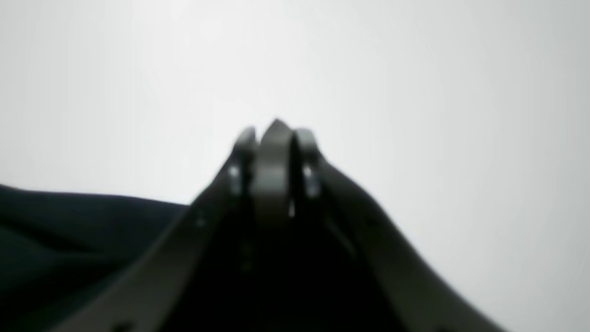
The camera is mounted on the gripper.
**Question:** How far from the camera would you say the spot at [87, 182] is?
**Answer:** roughly 145 millimeters

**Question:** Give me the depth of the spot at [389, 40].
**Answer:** roughly 158 millimeters

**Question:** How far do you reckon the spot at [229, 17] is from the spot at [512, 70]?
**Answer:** roughly 111 millimeters

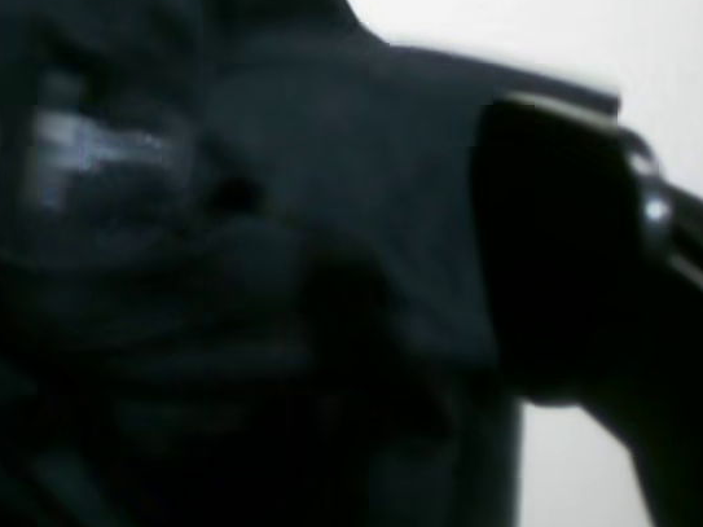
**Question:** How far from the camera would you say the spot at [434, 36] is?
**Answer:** roughly 251 millimeters

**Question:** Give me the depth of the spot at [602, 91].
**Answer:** roughly 297 millimeters

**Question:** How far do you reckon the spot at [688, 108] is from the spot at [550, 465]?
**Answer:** roughly 162 millimeters

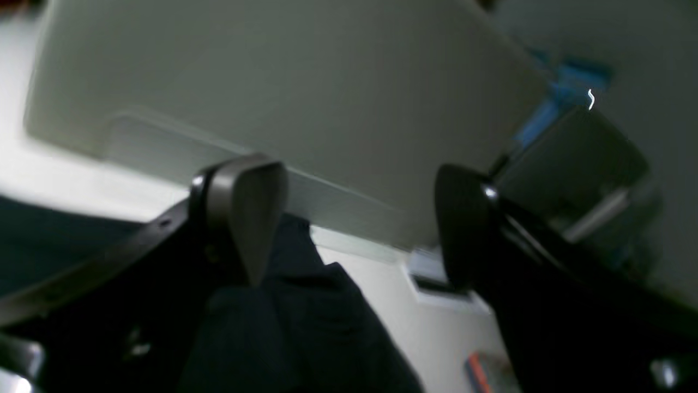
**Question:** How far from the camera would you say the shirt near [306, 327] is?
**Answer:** roughly 371 millimeters

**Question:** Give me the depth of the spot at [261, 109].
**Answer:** roughly 438 millimeters

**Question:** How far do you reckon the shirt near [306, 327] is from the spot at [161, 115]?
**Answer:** roughly 344 millimeters

